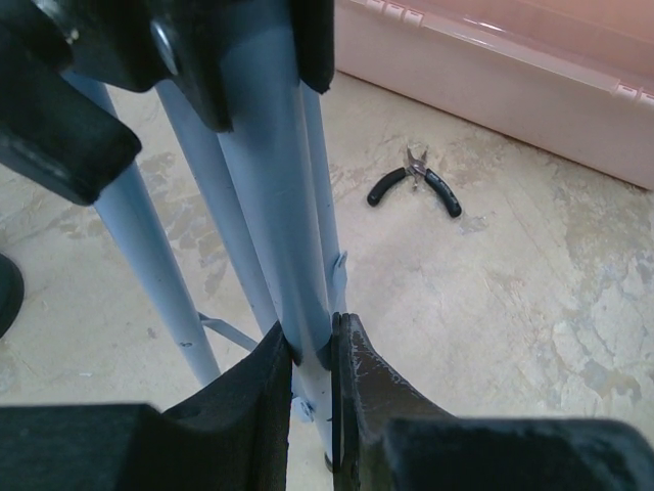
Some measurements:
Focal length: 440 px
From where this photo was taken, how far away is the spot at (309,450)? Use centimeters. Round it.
~31 cm
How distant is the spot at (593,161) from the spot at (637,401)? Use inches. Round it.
~10 in
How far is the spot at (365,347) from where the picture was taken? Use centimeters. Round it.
~11 cm
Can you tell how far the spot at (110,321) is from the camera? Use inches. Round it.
~14 in
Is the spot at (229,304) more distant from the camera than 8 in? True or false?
True
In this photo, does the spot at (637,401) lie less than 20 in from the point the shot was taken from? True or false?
True
